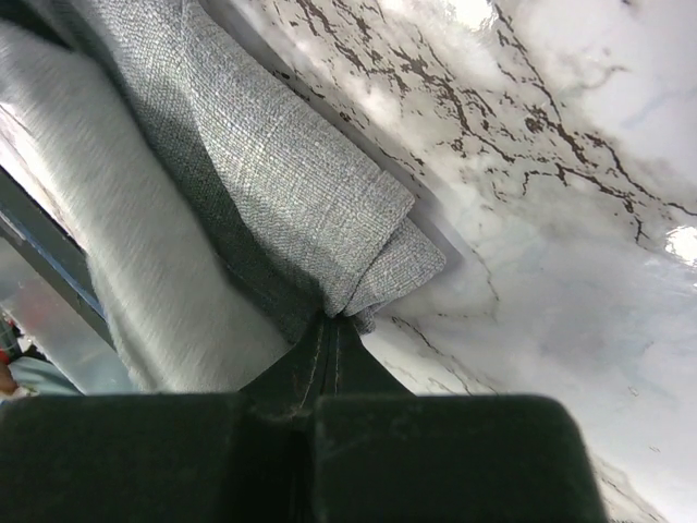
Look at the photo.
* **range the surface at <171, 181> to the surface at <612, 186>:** 0.11 meters
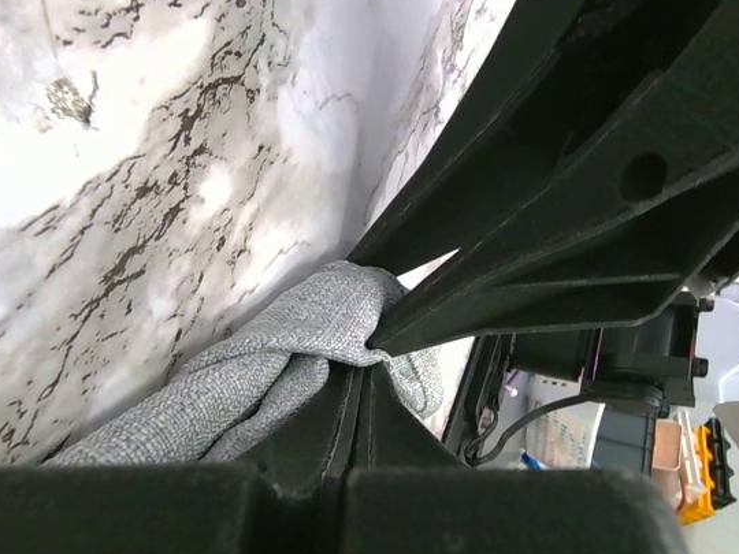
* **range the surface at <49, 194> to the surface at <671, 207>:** 0.12 meters
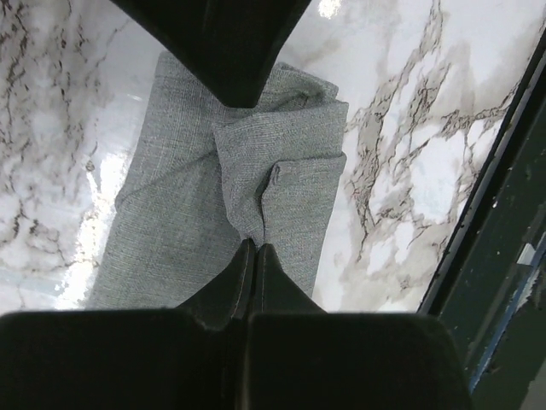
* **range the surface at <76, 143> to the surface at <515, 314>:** 0.31 meters
